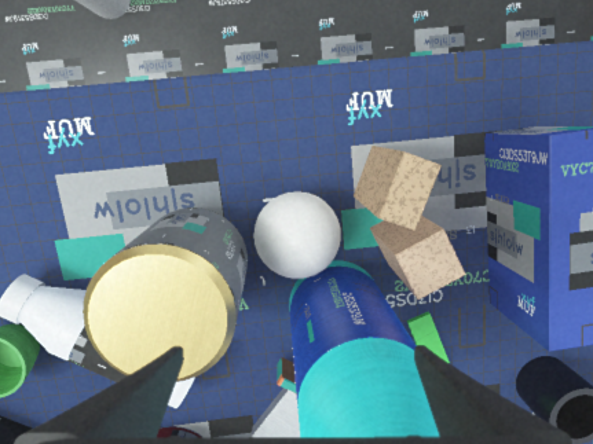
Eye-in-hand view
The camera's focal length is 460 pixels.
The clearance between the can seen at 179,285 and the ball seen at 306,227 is 1.0cm.
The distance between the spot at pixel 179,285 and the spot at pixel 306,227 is 8.6cm.
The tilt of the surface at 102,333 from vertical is 90°.
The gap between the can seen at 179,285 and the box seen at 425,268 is 9.0cm.
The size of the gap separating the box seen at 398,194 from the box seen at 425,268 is 1.1cm.
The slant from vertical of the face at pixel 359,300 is 0°.
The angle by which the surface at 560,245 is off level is 0°.
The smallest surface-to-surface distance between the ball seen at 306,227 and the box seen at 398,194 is 1.8cm.
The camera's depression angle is 78°.
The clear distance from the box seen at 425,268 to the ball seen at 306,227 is 2.5cm.
